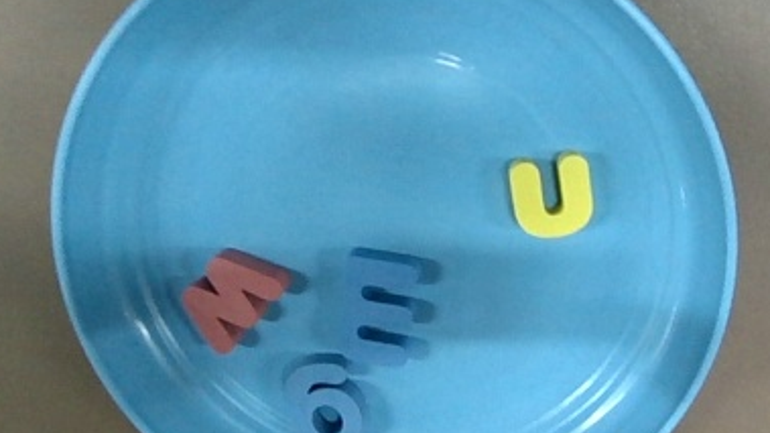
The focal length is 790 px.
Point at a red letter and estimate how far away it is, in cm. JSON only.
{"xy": [236, 297], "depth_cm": 24.8}
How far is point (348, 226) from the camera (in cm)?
24.7
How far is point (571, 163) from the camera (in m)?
0.230
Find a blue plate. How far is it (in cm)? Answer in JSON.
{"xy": [380, 64], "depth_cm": 23.2}
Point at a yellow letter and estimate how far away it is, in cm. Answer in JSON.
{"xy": [551, 222], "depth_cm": 23.4}
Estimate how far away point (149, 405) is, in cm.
24.9
